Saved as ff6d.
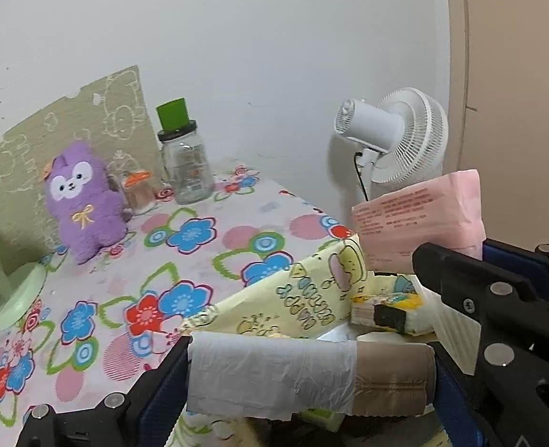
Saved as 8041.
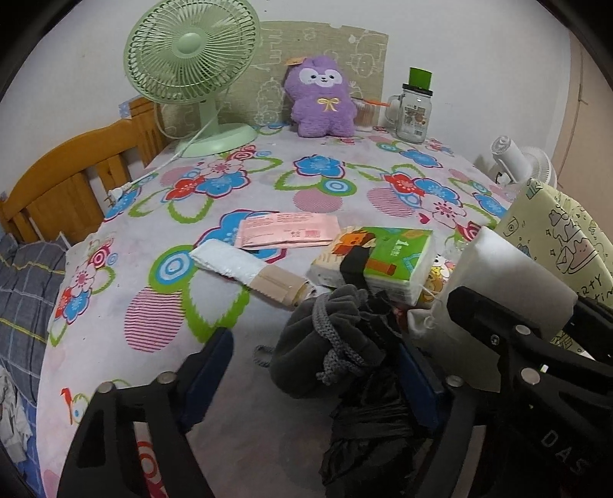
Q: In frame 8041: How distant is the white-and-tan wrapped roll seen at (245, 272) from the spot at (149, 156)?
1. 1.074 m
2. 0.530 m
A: 2
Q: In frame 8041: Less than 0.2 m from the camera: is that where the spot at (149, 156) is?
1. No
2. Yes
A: 1
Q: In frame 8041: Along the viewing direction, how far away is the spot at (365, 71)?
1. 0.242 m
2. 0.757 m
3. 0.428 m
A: 3
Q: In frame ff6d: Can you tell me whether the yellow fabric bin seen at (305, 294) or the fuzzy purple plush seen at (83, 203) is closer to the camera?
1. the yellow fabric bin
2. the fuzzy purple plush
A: 1
